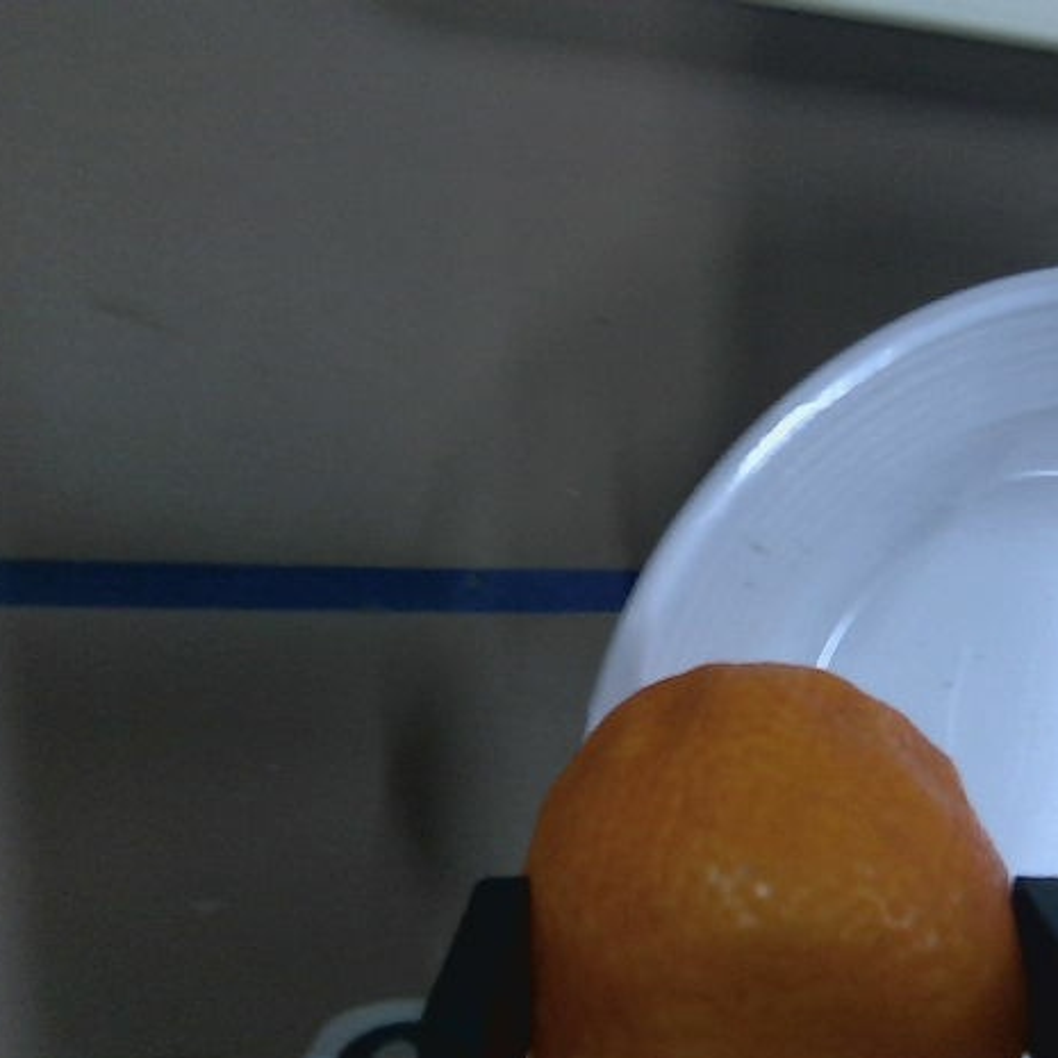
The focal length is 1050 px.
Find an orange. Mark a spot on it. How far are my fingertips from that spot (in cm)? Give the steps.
Where the fingertips would meet: pixel (763, 928), depth ≈ 16.0 cm
Orange: pixel (770, 881), depth ≈ 13.7 cm
Forward = object depth - fingertip depth = 13.7 - 16.0 = -2.3 cm
Right of the fingertips ≈ -0.1 cm
Down from the fingertips ≈ -1.4 cm
Distance = √(forward² + right² + down²) = √((-2.3)² + (-0.1)² + (-1.4)²) = 2.7 cm
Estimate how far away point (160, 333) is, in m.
0.207
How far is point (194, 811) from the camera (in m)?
0.228
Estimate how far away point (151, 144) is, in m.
0.199
